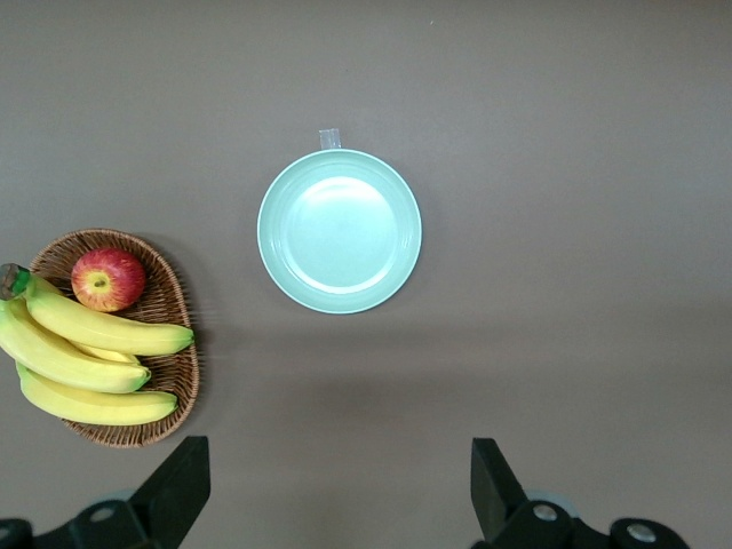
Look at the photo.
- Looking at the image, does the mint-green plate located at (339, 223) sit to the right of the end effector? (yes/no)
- No
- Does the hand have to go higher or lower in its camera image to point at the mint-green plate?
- Up
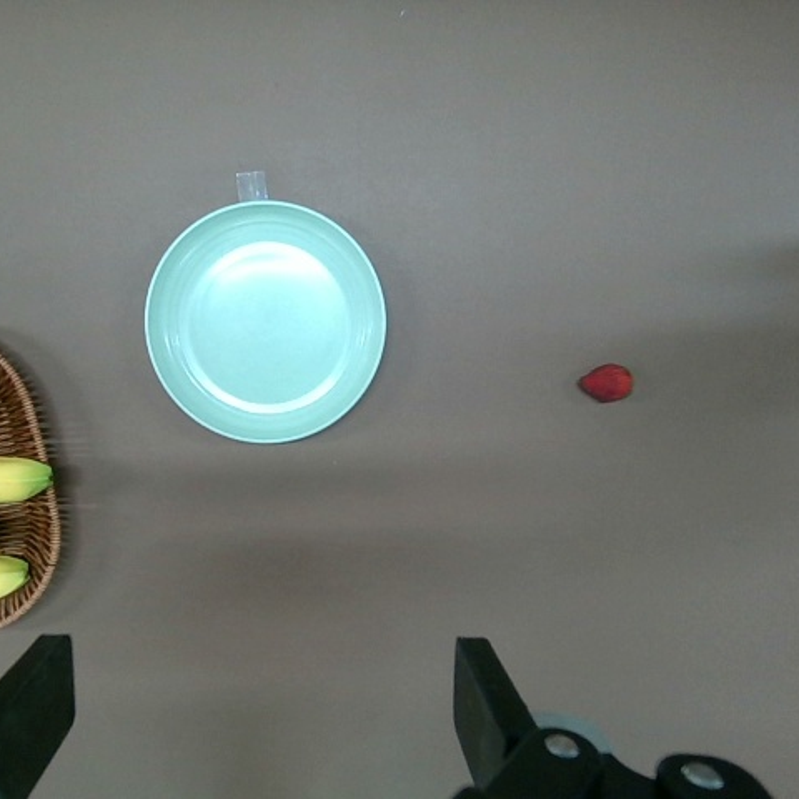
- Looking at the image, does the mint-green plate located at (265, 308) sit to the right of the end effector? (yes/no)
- No
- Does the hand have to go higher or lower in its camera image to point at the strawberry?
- Up
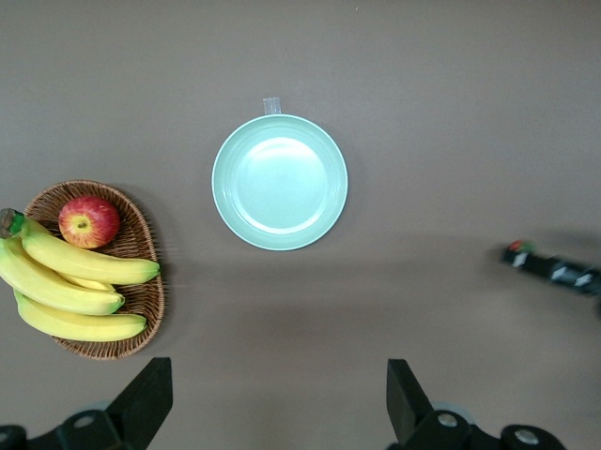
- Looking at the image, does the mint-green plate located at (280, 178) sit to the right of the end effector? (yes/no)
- No
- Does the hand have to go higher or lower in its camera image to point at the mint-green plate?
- Up
